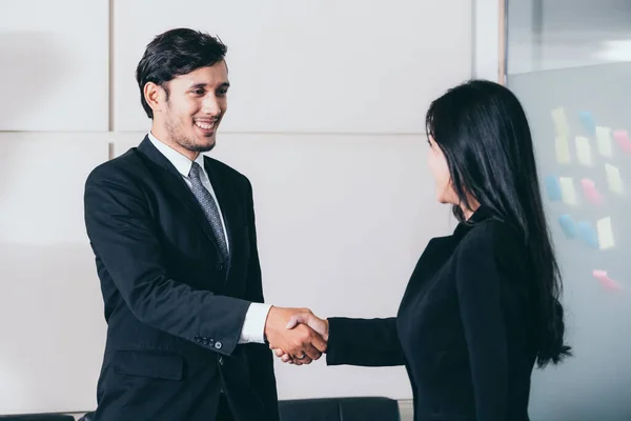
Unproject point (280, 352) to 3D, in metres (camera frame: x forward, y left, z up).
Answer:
(2.27, 0.09, -0.36)

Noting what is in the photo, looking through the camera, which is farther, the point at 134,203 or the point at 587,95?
the point at 587,95

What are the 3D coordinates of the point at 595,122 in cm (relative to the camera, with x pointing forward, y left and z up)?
(323, -103, 32)

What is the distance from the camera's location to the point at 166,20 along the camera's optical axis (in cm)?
289

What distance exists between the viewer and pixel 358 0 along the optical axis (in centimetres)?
306

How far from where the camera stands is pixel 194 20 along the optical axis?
115 inches

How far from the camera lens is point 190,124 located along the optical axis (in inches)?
87.8

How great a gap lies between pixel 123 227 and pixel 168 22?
108cm

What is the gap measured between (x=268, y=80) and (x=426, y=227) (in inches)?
29.7

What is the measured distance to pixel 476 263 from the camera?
162 centimetres

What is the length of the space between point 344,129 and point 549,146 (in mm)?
766

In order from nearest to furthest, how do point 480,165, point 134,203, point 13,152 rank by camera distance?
1. point 480,165
2. point 134,203
3. point 13,152

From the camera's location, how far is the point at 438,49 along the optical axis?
123 inches

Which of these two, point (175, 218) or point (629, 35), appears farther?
point (629, 35)

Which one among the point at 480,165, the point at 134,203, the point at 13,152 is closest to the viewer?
the point at 480,165

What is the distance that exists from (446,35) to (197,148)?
128cm

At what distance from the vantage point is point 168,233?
2.05m

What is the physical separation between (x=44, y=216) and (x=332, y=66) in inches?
42.6

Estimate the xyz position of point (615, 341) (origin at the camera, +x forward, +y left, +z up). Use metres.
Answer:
(3.27, -1.11, -0.48)

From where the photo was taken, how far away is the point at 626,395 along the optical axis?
3.30m

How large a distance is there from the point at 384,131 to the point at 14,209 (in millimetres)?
1257

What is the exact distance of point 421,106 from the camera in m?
3.12
